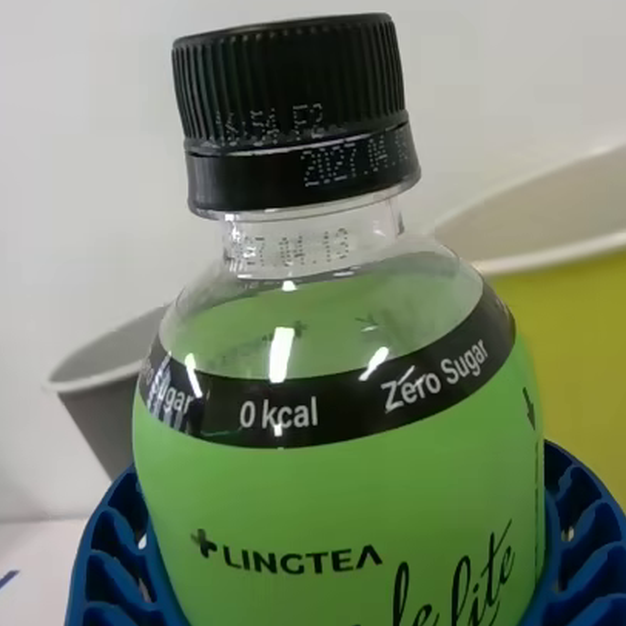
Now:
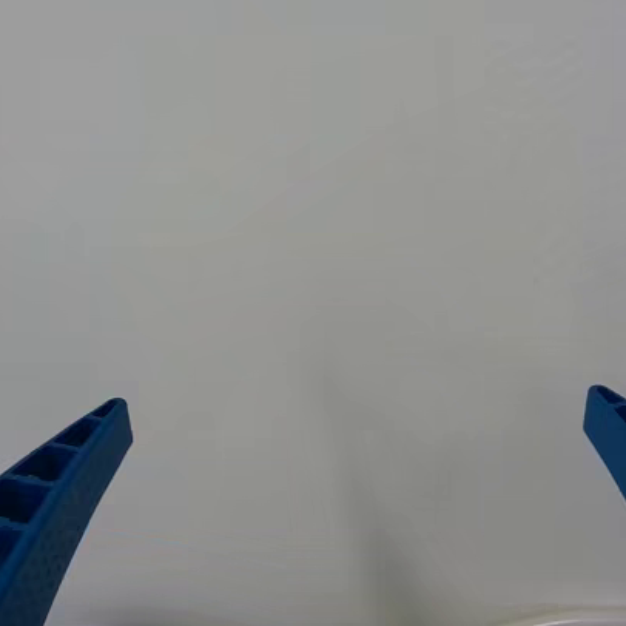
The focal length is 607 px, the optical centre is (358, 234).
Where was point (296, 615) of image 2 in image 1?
[427, 215]
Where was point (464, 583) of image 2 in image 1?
[530, 164]
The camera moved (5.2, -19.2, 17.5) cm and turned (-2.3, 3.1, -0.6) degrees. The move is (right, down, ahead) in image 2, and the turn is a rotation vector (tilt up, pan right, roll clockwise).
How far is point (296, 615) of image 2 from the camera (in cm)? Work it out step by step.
In image 1: (427, 215)
Lens distortion: small
With the camera's turn undone = (427, 215) rotated by (2.3, -3.1, 0.6) degrees = (394, 191)
Parallax in y = 191 - 615 = -424 px
Pixels from centre = 191 - 234 = -43 px
Depth = (focal length · move down - pixels from centre · move ahead) / parallax = (607 · (-19.2) - (-43) · 17.5) / (-424) = (-11654.4 - (-752.5)) / (-424) = -10901.9 / (-424) = 25.7 cm
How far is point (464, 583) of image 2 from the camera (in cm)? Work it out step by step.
In image 1: (530, 164)
Lens distortion: small
With the camera's turn undone = (530, 164) rotated by (2.3, -3.1, 0.6) degrees = (497, 142)
Parallax in y = 142 - 583 = -441 px
Pixels from centre = 142 - 234 = -92 px
Depth = (focal length · move down - pixels from centre · move ahead) / parallax = (607 · (-19.2) - (-92) · 17.5) / (-441) = (-11654.4 - (-1610)) / (-441) = -10044.4 / (-441) = 22.8 cm
